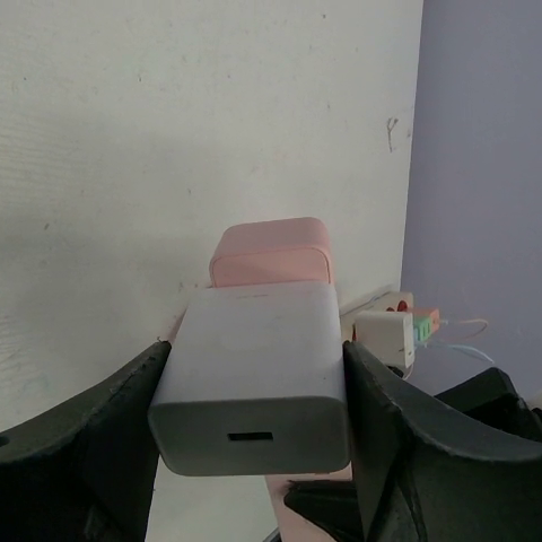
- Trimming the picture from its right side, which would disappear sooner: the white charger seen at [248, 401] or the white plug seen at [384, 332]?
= the white plug
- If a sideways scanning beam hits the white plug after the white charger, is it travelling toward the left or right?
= right
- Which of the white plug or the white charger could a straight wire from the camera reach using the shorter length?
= the white charger
